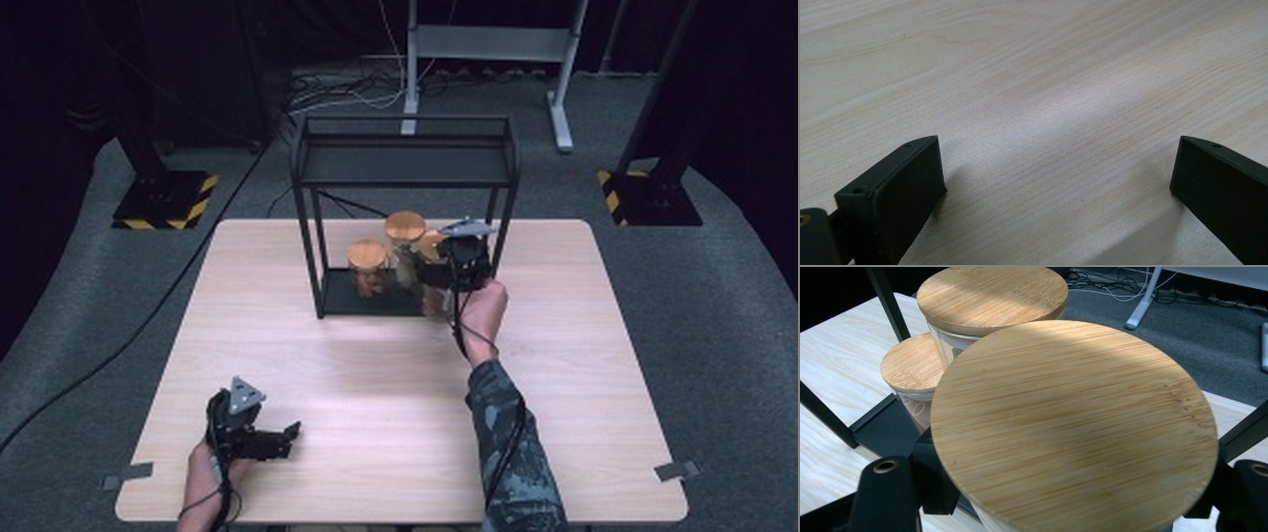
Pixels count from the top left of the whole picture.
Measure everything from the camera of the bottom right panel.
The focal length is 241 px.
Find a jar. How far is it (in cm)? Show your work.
Position in the image: (1076, 427)
Edge pixels: (931, 426), (1215, 426)
Size in the image = 1215 - 931 = 284 px
Real size ~ 7.8 cm
Distance = focal length * real size / size in the image = 241 * 7.8 / 284 = 6.6 cm
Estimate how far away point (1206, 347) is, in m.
1.390
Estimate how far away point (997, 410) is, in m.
0.067
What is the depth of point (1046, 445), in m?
0.061
